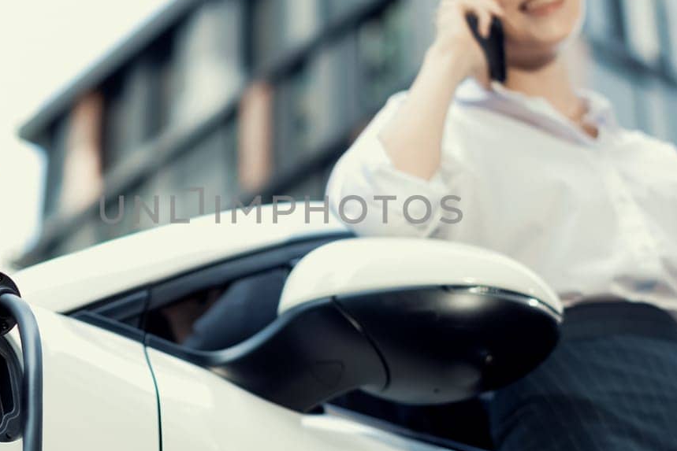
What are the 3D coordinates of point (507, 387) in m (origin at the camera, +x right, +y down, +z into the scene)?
(0.19, 0.19, 1.44)

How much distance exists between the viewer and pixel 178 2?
26.5 metres

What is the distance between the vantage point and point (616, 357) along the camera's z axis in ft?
4.67

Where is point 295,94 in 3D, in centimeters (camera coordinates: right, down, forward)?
(-79, -243, 2311)

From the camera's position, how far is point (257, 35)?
24.8 m

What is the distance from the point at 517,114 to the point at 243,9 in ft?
79.1

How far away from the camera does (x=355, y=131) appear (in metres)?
20.7

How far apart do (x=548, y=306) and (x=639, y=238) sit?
41cm

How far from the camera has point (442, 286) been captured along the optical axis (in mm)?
1159

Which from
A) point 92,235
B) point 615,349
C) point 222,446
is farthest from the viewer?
point 92,235

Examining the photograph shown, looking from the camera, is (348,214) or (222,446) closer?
(222,446)

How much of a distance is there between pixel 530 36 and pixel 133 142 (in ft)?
85.9

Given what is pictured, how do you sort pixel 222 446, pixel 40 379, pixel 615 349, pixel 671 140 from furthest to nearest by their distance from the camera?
1. pixel 671 140
2. pixel 615 349
3. pixel 222 446
4. pixel 40 379

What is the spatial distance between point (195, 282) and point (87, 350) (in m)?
0.29

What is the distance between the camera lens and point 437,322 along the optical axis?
3.85 feet

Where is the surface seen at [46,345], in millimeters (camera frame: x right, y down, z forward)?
(-256, 105, 1085)

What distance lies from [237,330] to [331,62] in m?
21.1

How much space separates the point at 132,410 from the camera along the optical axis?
43.0 inches

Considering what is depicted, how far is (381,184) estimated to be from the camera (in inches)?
57.2

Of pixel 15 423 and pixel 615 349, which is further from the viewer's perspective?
pixel 615 349

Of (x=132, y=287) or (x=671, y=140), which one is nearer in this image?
(x=132, y=287)

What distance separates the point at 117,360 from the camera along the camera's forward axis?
45.2 inches

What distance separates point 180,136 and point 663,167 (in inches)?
958
